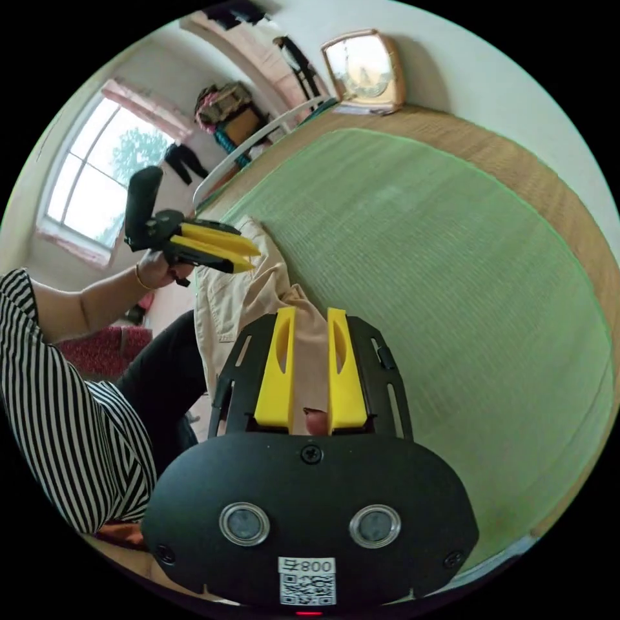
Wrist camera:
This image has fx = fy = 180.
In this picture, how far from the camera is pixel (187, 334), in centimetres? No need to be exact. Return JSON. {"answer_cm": 49}
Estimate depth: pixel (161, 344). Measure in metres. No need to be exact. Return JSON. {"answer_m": 0.45}
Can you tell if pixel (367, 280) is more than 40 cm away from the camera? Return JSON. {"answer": false}
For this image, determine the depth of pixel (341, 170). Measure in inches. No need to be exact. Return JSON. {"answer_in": 17}
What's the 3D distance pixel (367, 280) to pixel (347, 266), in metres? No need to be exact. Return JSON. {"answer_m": 0.05}
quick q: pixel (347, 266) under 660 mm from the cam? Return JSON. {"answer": true}
